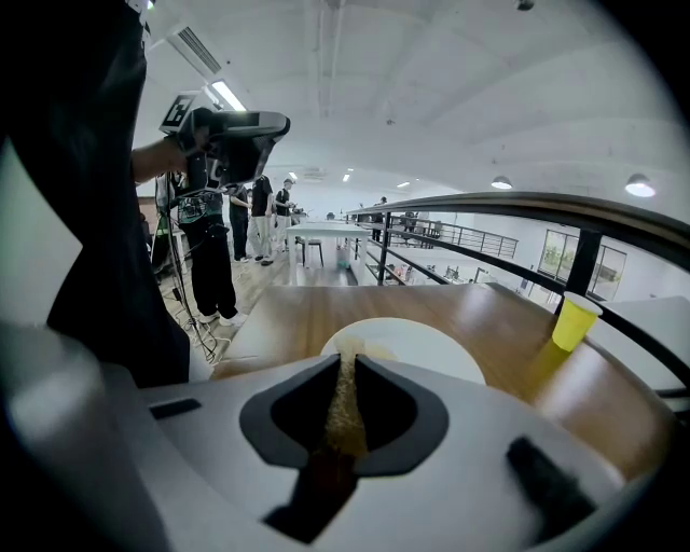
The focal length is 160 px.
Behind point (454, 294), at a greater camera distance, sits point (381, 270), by 1.42 m.
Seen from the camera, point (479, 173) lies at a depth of 3.68 m.
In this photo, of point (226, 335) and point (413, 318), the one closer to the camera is point (413, 318).
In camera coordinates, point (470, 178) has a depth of 3.82 m.
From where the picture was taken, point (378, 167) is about 3.82 m away.
